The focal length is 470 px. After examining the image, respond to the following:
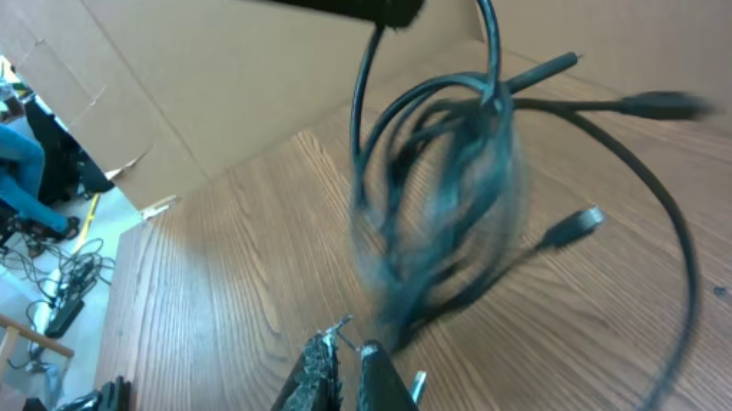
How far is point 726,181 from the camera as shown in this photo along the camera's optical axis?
46.9cm

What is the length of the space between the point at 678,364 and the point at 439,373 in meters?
0.19

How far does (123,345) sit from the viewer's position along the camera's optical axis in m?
0.65

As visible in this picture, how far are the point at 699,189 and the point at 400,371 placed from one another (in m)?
0.35

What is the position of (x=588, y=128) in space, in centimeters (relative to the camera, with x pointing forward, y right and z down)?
(60.6, 28.8, -10.1)

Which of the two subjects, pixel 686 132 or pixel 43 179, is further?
pixel 43 179

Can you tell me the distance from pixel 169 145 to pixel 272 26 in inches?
11.51

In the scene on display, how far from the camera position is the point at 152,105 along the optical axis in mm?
816

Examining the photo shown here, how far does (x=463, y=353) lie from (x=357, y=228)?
245mm

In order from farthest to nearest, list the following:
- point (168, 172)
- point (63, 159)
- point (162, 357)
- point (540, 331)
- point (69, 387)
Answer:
point (63, 159) > point (69, 387) > point (168, 172) > point (162, 357) > point (540, 331)

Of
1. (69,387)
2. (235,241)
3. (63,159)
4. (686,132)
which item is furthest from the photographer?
(63,159)

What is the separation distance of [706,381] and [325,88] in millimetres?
752

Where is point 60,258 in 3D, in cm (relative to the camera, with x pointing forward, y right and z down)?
(283.1, -188.8, 32.7)

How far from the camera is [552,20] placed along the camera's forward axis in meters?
0.69

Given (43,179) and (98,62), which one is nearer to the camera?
(98,62)

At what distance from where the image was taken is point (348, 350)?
1.625ft

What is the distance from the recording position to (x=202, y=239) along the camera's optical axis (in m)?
0.77

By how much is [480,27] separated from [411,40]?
0.463 ft

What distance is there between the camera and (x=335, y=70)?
0.91 metres

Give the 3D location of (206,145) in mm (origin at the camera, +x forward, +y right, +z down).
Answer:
(887, -307, -116)

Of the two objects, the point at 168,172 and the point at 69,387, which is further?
the point at 69,387

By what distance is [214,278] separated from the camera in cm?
68.0

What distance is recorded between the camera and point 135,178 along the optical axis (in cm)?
87.2
